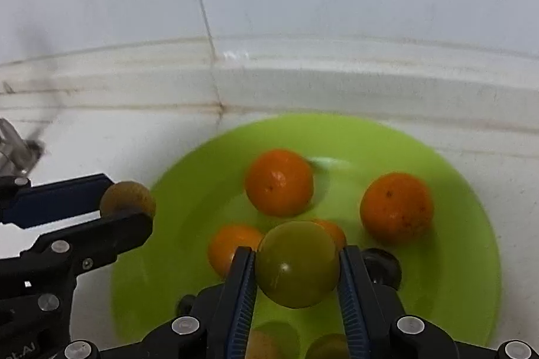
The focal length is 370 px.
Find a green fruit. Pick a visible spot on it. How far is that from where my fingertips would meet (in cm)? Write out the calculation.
Where the fingertips would meet: at (299, 259), depth ≈ 12.9 cm
Green fruit: at (296, 257), depth ≈ 10.5 cm
Forward = object depth − fingertip depth = 10.5 − 12.9 = -2.4 cm
Right of the fingertips ≈ -0.1 cm
Down from the fingertips ≈ -0.7 cm
Total distance = √(forward² + right² + down²) = √((-2.4)² + (-0.1)² + (-0.7)²) = 2.5 cm
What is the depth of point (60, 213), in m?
0.144
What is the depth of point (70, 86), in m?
0.328
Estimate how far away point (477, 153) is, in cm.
25.0
